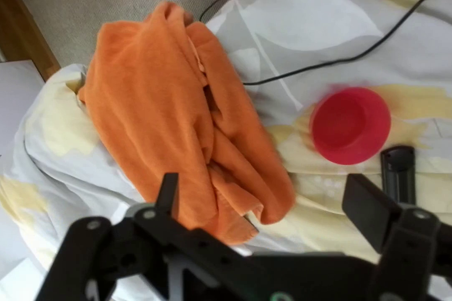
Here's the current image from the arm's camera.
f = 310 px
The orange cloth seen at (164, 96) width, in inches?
10.1 in.
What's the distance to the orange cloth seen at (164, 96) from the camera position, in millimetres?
487 mm.
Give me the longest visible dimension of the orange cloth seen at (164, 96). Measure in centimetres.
51.6 cm.
